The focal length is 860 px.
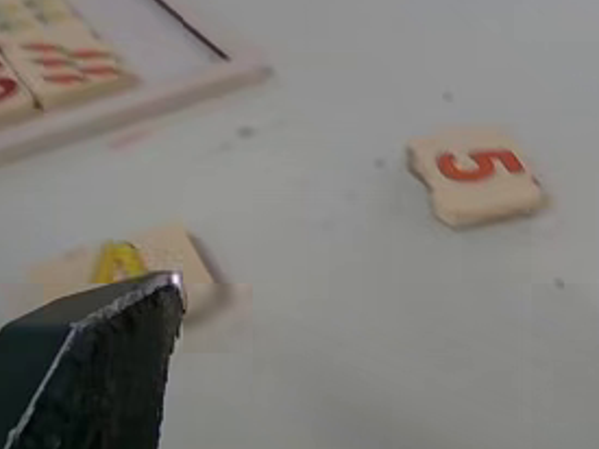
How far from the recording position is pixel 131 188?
0.730 feet

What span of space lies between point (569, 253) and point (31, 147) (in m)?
0.142

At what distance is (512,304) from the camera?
0.185m

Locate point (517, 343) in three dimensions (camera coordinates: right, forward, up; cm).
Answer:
(4.6, 17.6, -2.5)

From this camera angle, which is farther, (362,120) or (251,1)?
(251,1)

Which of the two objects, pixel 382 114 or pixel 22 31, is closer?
pixel 382 114

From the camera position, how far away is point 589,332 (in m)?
0.178

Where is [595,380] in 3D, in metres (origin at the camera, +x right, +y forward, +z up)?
(0.060, 0.167, -0.031)

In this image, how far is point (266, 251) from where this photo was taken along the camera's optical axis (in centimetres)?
20.1

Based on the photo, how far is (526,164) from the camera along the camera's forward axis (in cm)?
21.6

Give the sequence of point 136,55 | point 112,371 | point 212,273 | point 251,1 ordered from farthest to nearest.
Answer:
point 251,1, point 136,55, point 212,273, point 112,371

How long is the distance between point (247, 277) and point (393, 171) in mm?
53

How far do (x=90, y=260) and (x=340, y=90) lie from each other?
0.322 ft

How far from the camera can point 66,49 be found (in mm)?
267

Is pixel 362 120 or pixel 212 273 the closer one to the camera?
pixel 212 273

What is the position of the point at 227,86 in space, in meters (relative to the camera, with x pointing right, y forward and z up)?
(-0.021, 0.257, 0.041)

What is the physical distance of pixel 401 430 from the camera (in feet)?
0.525

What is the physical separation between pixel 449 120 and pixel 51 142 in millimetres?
109

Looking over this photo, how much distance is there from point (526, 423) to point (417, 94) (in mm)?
120

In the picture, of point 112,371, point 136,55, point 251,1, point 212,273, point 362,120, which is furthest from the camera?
point 251,1

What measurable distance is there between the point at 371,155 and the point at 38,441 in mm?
171

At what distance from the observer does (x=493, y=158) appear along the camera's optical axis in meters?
0.219

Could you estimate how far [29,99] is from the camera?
245 millimetres
